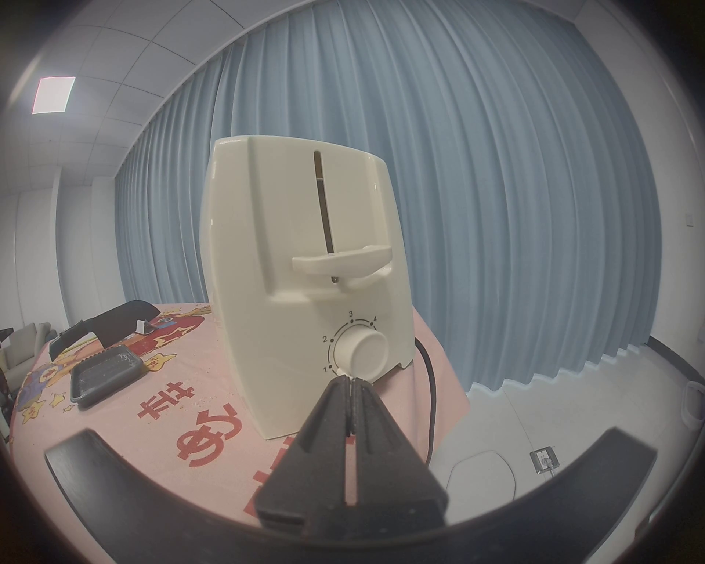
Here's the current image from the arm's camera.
Checking the surface at (x=304, y=207) against the surface at (x=402, y=133), the one with less depth is the surface at (x=304, y=207).
The 3D distance between the surface at (x=320, y=300) and the round dial located at (x=360, y=351) comes to 32 mm.
The estimated depth of the round dial located at (x=360, y=351) from the camera is 92 mm.
The surface at (x=254, y=422) sits 84 mm from the camera.
Of the surface at (x=440, y=247) and the surface at (x=307, y=203), nearest the camera position is the surface at (x=307, y=203).
In this image, the depth of the surface at (x=448, y=330) is roughly 872 mm.
Looking through the camera, the surface at (x=320, y=300) is about 92 mm away.
The surface at (x=304, y=207) and the surface at (x=402, y=133) sit about 891 mm from each other.
